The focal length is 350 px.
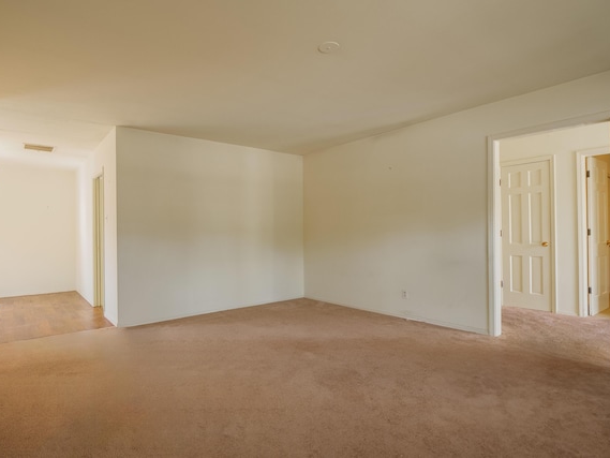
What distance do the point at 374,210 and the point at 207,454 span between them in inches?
149

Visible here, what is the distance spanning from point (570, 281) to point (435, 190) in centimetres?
233

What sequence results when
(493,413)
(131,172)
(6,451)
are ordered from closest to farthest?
(6,451), (493,413), (131,172)

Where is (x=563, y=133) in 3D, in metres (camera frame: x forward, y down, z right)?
(4.82, -1.29, 3.48)

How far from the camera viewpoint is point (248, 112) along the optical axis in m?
3.88

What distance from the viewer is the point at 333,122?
4339 mm

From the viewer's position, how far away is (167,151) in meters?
4.69

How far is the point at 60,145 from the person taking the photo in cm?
502

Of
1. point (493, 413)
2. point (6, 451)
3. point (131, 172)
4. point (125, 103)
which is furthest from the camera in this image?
point (131, 172)

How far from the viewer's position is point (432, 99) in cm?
360

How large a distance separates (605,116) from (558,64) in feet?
2.14

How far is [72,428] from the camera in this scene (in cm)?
208

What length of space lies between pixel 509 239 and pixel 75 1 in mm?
5750

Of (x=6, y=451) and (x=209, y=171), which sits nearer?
(x=6, y=451)

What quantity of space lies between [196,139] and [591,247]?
5536 millimetres

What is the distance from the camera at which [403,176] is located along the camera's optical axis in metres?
4.64

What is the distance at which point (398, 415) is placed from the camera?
2230 mm

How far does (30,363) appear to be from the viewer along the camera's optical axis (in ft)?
10.2

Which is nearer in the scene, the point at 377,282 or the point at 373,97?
the point at 373,97

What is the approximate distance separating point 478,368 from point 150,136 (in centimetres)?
449

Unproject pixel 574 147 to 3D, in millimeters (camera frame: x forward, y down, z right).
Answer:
(4757, -1085, 3575)

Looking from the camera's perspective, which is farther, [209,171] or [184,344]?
[209,171]

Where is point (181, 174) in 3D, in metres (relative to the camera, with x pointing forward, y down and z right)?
(4.81, -0.76, -1.71)
